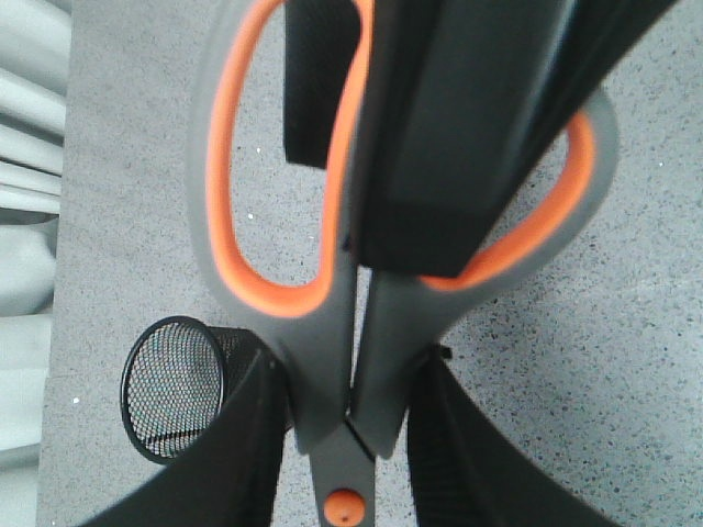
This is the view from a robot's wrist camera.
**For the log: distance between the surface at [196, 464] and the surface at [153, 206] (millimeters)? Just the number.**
485

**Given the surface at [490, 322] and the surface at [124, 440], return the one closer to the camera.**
surface at [490, 322]

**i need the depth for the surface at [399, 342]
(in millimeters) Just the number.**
107

